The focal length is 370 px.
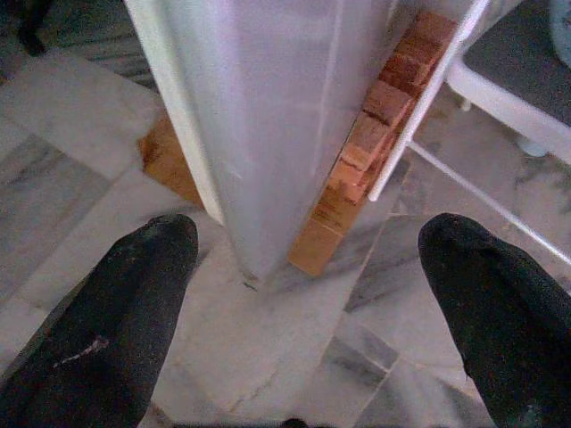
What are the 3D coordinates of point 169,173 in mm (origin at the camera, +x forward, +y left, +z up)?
(920, 299, 104)

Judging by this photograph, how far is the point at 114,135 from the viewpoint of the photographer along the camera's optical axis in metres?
0.98

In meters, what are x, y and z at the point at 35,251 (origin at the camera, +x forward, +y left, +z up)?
(0.845, 0.587, -0.086)

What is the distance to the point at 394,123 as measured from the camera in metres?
0.77

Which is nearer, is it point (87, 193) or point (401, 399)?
point (401, 399)

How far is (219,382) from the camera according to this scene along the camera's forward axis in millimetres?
718

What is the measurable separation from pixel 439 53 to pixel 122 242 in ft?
3.16

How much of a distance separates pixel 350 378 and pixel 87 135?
89.3cm

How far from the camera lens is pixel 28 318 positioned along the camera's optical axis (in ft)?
2.58

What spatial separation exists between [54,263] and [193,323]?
0.36 m

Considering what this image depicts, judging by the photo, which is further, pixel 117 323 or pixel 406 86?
pixel 406 86

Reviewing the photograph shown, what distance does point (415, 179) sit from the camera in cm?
91.6

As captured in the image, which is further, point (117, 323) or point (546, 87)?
point (546, 87)

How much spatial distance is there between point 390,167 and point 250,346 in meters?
0.48

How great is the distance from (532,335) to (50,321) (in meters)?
0.08

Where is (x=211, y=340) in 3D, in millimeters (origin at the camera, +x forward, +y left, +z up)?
(752, 158, -259)

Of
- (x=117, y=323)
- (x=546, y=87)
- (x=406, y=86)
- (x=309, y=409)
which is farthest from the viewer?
(x=406, y=86)

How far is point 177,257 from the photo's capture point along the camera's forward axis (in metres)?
0.09

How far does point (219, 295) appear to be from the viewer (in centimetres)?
79.4

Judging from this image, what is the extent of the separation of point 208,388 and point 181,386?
0.05m

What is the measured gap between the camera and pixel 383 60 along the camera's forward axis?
84.0 cm

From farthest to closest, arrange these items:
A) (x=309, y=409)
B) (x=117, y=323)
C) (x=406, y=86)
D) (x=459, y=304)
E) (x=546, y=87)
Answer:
(x=406, y=86), (x=309, y=409), (x=546, y=87), (x=459, y=304), (x=117, y=323)

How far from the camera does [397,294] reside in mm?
800
